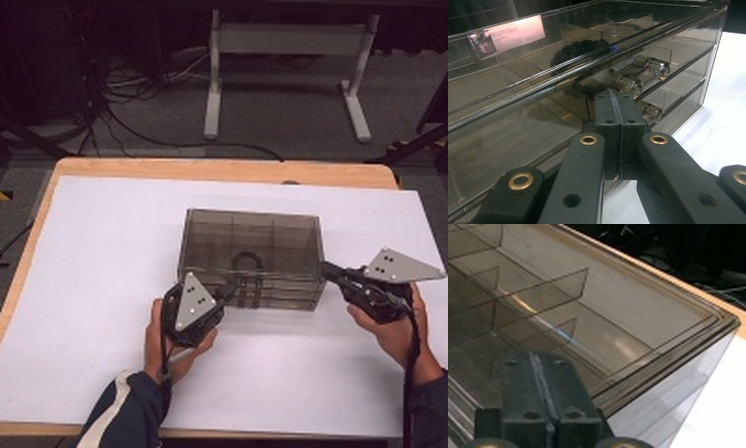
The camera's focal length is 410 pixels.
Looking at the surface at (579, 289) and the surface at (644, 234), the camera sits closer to the surface at (579, 289).
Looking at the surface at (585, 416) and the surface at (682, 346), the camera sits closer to the surface at (585, 416).
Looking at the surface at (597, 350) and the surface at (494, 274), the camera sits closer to the surface at (597, 350).
